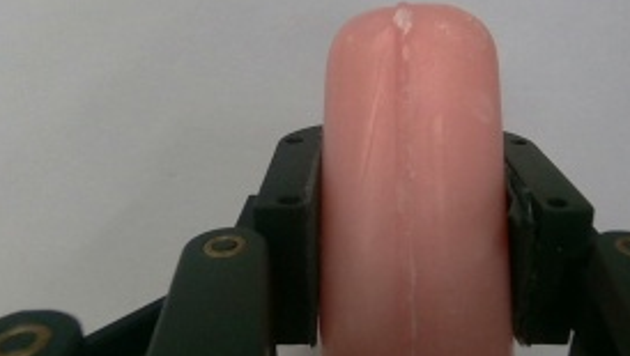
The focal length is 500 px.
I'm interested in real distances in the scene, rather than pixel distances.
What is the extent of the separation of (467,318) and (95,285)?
113 millimetres

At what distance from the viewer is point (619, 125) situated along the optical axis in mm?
148

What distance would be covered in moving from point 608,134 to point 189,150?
129 mm

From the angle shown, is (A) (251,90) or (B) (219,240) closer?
(B) (219,240)

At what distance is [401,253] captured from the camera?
0.068m

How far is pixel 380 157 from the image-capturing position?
0.230ft

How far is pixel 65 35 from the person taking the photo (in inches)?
6.42

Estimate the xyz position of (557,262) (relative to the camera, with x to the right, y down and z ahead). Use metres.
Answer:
(0.036, 0.013, 0.071)

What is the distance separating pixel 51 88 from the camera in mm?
159

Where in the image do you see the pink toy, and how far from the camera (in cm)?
(412, 240), 6.8 cm

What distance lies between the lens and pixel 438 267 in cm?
6.7

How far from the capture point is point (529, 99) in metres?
0.151

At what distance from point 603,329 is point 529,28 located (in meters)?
0.119

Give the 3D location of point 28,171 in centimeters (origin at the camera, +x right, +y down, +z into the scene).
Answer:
(-8.2, -0.2, 15.3)

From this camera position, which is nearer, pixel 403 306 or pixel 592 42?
pixel 403 306

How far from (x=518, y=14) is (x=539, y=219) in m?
0.111

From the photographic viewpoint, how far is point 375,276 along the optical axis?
6.9 cm
